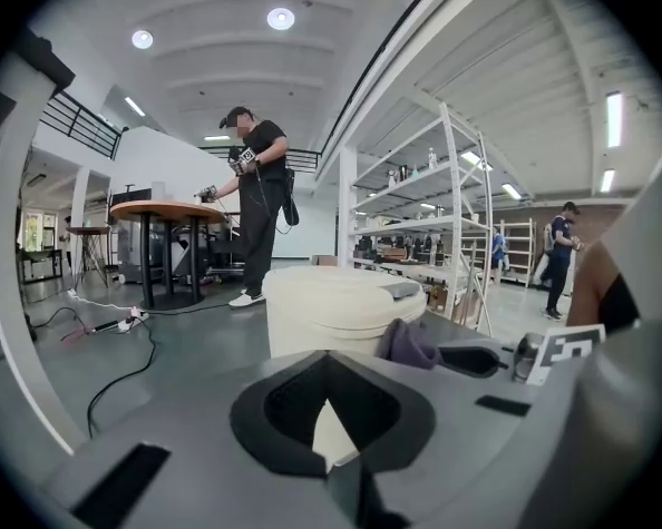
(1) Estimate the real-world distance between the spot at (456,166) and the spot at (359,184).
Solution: 1.77 meters
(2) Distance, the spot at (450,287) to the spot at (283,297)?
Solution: 1.26 meters
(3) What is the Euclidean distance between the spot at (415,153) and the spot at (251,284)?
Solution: 2.06 meters
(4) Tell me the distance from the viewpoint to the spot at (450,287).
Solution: 1.06 meters
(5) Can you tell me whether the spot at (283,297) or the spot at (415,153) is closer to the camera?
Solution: The spot at (283,297)
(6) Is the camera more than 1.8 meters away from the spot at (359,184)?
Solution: Yes
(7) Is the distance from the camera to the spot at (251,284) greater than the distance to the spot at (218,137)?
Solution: No
